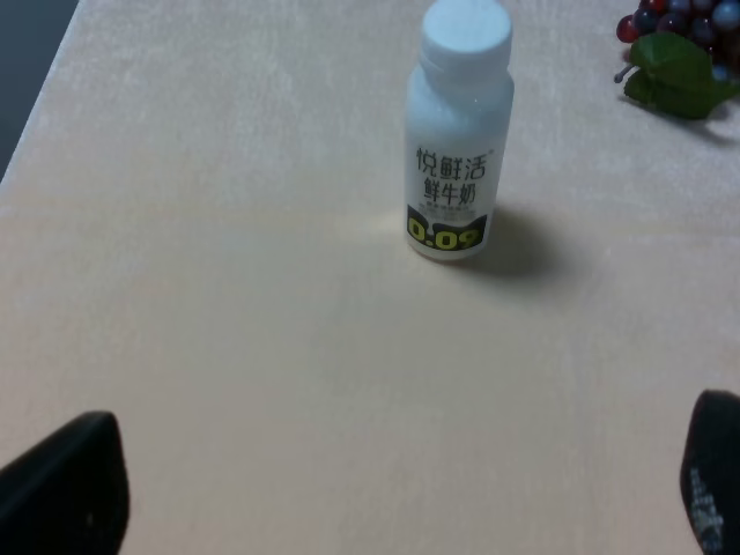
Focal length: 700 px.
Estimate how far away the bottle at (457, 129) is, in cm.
32.9
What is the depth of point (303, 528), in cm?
31.4
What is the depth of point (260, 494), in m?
0.324
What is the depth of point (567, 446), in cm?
33.5
